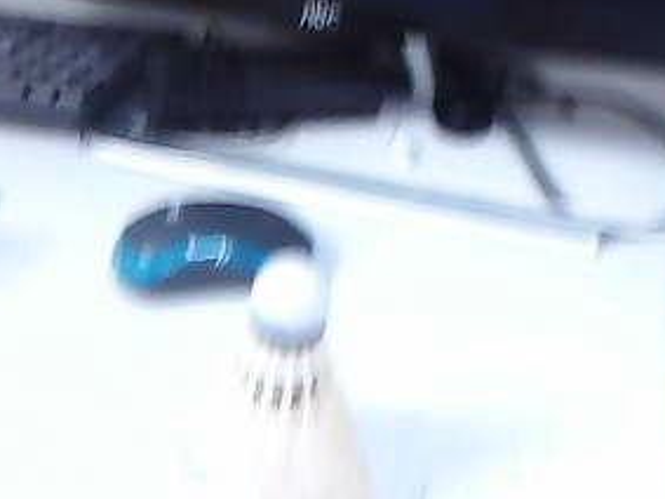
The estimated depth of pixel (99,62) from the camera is 68.8 centimetres.
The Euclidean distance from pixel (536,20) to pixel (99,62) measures 29.1 centimetres.
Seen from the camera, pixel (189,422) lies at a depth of 45.3 centimetres.
